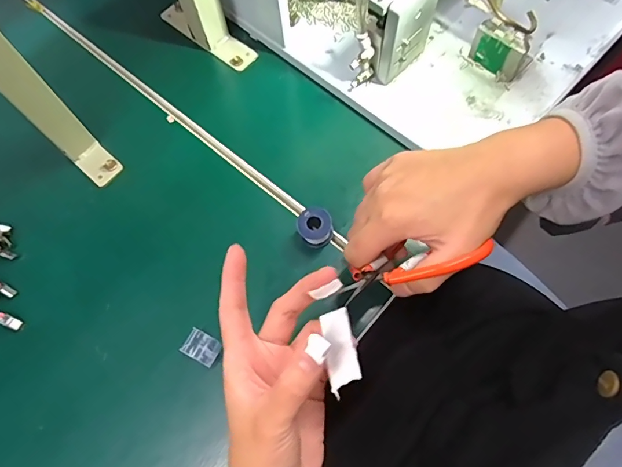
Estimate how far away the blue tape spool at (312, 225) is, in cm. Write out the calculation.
Edges: (314, 207), (314, 247)
True size ≈ 3.5 cm
Size in pixels = 247 - 207 = 40 px
Focal length ≈ 450 px
Distance from the camera = focal length * true size / size in pixels = 450 * 3.5 / 40 = 39.4 cm
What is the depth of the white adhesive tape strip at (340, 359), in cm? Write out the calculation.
Edges: (322, 314), (339, 400)
True size ≈ 5.1 cm
Size in pixels = sqrt((339 - 322)^2 + (400 - 314)^2) = 88 px
Distance from the camera = focal length * true size / size in pixels = 450 * 5.1 / 88 = 26.1 cm
